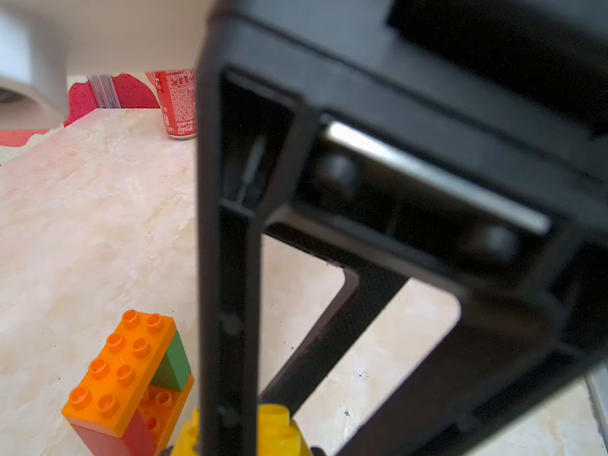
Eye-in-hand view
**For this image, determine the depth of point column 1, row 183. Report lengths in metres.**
0.475 m.

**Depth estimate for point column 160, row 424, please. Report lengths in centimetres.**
19.3 cm.

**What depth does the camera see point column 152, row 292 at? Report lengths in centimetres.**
29.6 cm.

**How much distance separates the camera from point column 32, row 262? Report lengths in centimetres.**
33.1 cm.

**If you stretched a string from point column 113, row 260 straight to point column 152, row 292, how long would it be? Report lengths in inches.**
2.8 in.

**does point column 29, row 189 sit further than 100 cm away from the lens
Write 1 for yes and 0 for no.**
0

